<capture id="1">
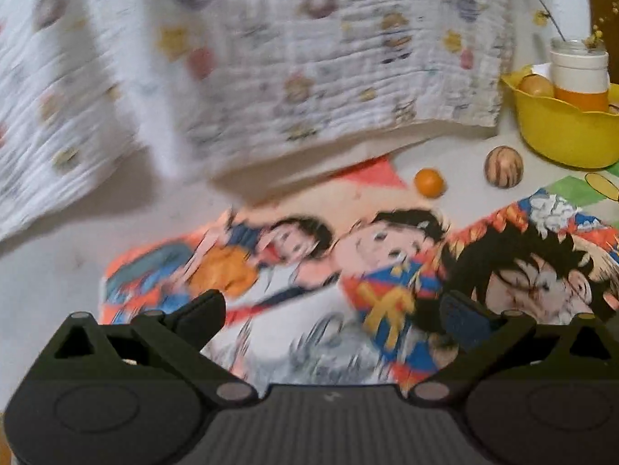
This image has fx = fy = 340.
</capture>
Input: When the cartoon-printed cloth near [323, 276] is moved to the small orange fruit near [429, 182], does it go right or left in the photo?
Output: right
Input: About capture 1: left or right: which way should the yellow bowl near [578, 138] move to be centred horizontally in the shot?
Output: left
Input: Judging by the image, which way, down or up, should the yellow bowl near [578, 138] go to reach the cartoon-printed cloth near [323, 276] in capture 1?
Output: down
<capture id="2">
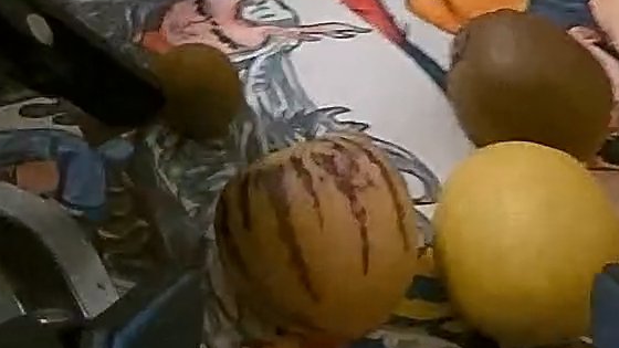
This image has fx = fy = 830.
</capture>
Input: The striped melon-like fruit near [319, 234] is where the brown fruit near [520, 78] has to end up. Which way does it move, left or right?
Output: left
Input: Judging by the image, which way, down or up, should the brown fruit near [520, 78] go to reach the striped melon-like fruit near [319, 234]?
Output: down
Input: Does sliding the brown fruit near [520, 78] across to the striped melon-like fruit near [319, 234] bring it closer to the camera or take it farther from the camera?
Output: closer
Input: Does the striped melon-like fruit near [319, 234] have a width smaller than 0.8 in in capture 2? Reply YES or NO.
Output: NO
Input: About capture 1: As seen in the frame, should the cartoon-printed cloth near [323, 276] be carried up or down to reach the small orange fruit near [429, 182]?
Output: up
